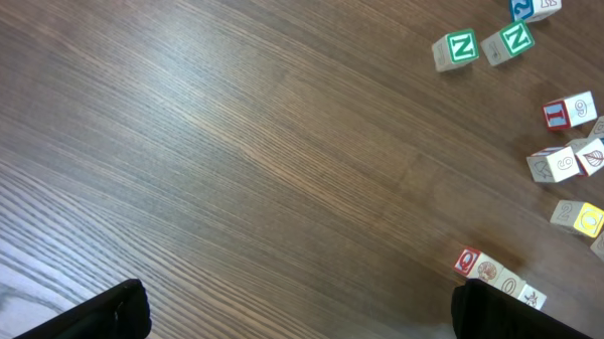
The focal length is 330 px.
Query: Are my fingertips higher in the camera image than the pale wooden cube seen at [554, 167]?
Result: No.
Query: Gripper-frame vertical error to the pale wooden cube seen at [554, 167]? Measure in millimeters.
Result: You'd move 62 mm down.
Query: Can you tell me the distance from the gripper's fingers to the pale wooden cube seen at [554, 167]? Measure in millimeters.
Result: Something like 354 mm.
